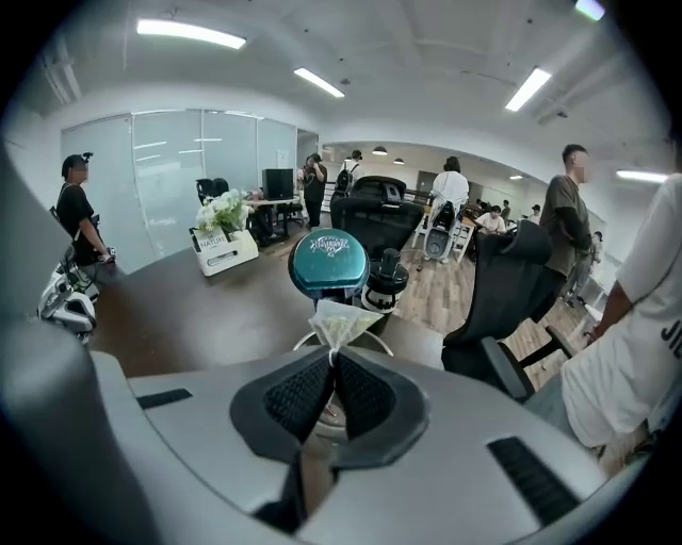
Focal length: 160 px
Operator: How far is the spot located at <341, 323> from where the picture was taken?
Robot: Approximately 0.12 metres.
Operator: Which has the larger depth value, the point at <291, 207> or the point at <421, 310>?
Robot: Probably the point at <291, 207>.
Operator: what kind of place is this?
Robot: it looks like a busy open office or workshop with desks, office chairs and several people around.
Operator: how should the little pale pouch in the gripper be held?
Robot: pinch it gently by its gathered top so it doesn't tear or spill.
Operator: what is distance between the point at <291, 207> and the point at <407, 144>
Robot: Roughly 3.13 metres in a straight line.
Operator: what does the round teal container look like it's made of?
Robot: it looks like shiny painted metal, like a tin.
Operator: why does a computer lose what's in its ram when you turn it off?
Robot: ordinary ram needs constant power to hold data, so everything in it fades once the power is cut.
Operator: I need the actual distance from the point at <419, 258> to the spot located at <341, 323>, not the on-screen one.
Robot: It comes to 2.84 metres.
